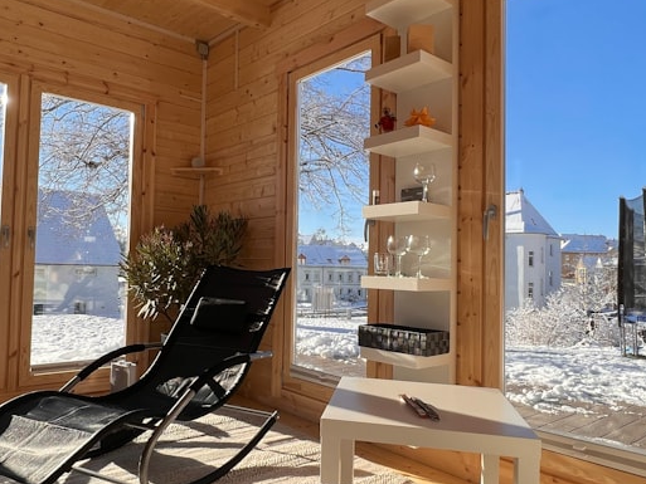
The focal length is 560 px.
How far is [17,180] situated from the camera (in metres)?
3.70

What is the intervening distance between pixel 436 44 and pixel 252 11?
5.41 ft

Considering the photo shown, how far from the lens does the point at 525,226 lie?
2.71m

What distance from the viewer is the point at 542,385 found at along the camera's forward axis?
8.52ft

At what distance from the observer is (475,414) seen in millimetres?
1869

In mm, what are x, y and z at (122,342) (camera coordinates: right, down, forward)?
(-1544, 775, 4164)

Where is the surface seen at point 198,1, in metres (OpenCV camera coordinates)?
(-0.87, -1.65, 3.83)

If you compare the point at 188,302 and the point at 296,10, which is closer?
the point at 188,302

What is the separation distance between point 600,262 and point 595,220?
7.1 inches

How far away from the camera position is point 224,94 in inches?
179

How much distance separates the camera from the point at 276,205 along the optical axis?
399 cm

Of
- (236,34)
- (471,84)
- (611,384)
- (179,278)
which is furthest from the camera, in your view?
(236,34)

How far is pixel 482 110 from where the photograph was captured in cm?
283

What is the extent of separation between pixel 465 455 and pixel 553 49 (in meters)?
1.95

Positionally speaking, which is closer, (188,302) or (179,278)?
(188,302)

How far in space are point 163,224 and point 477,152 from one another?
8.50 feet

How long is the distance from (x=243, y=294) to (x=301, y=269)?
697mm

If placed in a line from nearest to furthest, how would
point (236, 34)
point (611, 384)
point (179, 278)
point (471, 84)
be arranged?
point (611, 384)
point (471, 84)
point (179, 278)
point (236, 34)

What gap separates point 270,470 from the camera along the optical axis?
259cm

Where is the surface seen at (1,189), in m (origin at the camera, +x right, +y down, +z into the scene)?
(-2.18, -0.36, 3.65)

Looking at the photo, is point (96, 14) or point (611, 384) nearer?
point (611, 384)

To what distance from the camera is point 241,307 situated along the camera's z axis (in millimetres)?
3191

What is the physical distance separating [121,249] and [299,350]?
1.60 meters
